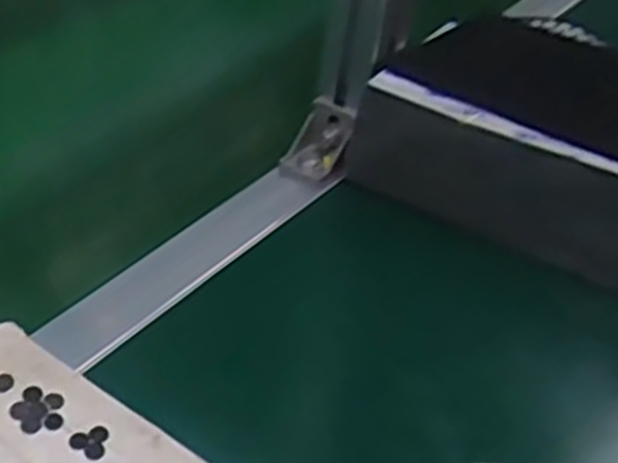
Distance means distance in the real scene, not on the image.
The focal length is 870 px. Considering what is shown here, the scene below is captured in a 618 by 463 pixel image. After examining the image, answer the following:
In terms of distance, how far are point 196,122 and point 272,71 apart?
30.6 cm

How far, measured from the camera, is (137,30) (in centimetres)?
183.7

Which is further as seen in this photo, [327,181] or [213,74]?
[213,74]

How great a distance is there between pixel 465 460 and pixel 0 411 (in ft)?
0.74

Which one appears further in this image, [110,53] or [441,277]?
[110,53]

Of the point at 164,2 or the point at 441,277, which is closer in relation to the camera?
the point at 441,277

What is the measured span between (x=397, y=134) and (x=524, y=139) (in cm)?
7.6

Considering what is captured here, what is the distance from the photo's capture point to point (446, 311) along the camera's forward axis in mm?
529

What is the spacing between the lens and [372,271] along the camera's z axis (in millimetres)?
546

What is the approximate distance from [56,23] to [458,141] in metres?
1.55

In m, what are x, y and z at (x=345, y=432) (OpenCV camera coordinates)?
(0.018, 0.102, 0.444)

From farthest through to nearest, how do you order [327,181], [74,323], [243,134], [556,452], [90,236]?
1. [90,236]
2. [243,134]
3. [74,323]
4. [327,181]
5. [556,452]

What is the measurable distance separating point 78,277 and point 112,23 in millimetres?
668

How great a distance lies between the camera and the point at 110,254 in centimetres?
237.9

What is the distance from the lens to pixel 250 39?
1.70 meters

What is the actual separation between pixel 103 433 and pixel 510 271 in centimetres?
27.8

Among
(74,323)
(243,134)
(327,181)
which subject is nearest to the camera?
(327,181)

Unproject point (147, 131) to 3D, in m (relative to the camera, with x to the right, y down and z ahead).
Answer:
(-0.385, -0.238, 2.050)

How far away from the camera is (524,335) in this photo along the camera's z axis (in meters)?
0.51

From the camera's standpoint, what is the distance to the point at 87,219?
7.652 feet

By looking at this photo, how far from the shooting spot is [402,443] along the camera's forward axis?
439 mm

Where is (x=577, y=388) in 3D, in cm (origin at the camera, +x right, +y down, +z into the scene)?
(13.5, 8.2, 47.4)

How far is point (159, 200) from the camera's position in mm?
2258
